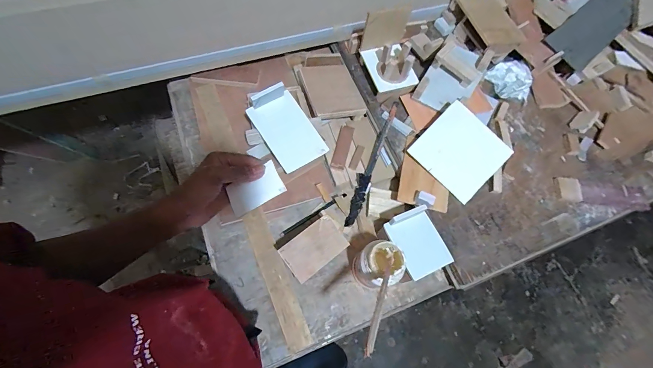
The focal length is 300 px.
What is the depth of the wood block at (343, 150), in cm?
69.1
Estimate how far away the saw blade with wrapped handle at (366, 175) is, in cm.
66.5
